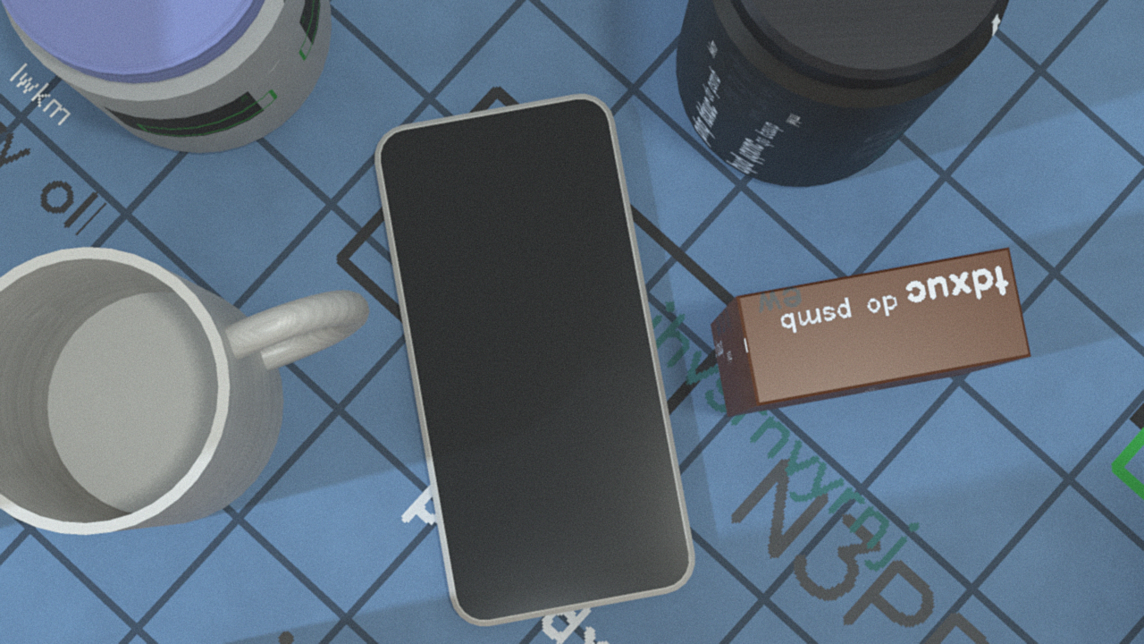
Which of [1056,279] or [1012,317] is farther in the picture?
[1056,279]

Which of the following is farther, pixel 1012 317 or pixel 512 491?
pixel 512 491

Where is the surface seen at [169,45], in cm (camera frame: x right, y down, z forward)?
(-10.5, -7.2, 47.4)

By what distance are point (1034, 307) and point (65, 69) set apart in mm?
302

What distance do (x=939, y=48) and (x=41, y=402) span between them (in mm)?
296

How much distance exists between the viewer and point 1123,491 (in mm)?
569

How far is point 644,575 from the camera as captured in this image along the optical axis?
55.9 centimetres

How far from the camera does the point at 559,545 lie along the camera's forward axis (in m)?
0.56

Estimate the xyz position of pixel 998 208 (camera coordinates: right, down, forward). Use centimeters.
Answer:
(13.6, -3.6, 57.7)

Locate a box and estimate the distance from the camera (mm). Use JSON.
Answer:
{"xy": [869, 332], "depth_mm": 482}

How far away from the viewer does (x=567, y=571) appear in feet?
1.83

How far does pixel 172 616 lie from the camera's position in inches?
22.26

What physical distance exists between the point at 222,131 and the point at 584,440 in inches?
5.69

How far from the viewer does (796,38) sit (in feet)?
1.41

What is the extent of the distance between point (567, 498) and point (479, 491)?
0.089ft

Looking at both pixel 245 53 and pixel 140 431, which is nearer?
pixel 245 53

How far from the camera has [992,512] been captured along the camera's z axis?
56.9cm

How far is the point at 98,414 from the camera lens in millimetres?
567
